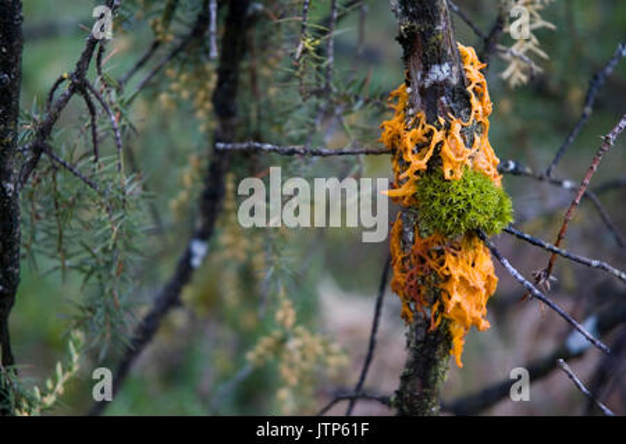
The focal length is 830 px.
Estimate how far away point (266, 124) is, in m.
0.39
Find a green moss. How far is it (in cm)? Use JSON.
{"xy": [462, 205], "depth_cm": 25.7}
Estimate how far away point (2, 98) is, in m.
0.26
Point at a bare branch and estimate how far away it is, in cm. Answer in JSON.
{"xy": [301, 149], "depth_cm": 28.2}
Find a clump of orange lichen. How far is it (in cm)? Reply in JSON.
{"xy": [434, 254], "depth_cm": 26.7}
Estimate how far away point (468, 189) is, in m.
0.26
